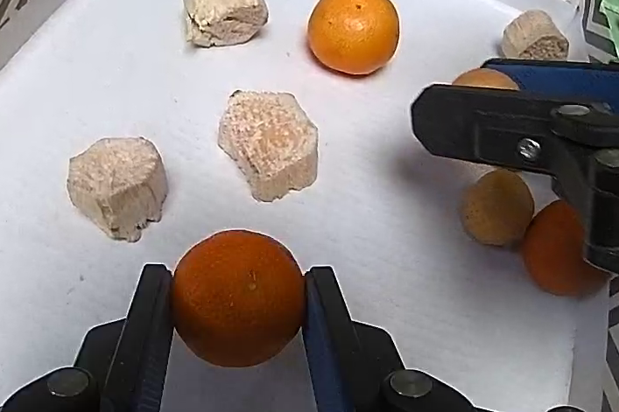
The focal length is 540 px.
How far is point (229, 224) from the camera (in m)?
0.160
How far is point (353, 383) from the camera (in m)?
0.081
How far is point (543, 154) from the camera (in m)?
0.103
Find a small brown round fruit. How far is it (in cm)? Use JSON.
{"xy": [496, 205], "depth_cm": 15.4}
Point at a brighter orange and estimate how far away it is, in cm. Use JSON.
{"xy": [351, 31], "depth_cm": 18.3}
